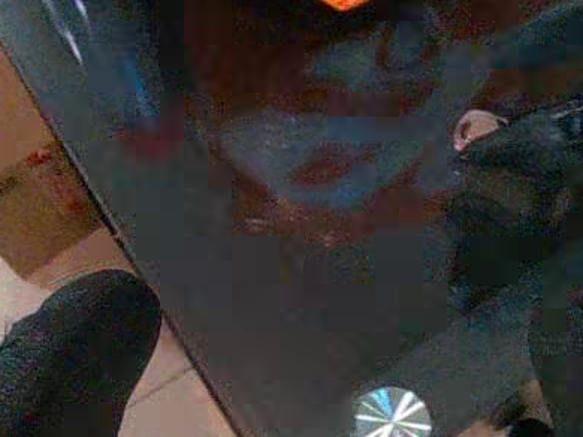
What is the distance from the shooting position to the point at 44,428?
0.209ft

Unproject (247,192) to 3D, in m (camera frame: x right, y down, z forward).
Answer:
(-0.023, -0.012, 0.310)

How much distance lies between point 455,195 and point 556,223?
49mm

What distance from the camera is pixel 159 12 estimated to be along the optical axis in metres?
0.377

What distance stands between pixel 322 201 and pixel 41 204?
0.684 m

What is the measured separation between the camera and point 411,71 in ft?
1.121

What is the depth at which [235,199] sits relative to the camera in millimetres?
308

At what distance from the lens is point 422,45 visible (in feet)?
1.147

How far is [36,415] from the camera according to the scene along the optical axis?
0.063 metres

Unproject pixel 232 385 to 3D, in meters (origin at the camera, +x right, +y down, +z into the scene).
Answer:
(-0.027, 0.074, 0.261)

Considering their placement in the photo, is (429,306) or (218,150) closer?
(429,306)

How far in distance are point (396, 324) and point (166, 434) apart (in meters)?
0.611

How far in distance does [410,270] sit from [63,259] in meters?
0.803

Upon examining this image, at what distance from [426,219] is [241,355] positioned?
0.364 ft

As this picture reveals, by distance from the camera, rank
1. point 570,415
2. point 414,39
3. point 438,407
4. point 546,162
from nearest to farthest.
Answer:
1. point 570,415
2. point 438,407
3. point 546,162
4. point 414,39

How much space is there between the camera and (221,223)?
0.990ft

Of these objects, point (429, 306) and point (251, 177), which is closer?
point (429, 306)

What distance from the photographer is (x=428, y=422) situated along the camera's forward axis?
246 mm

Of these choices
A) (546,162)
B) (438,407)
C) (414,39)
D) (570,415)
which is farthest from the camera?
(414,39)

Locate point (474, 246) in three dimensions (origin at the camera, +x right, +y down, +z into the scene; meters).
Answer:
(0.086, 0.014, 0.287)

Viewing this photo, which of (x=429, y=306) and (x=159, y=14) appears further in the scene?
(x=159, y=14)

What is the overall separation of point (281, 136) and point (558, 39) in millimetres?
164

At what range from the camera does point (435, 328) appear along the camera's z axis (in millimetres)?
269
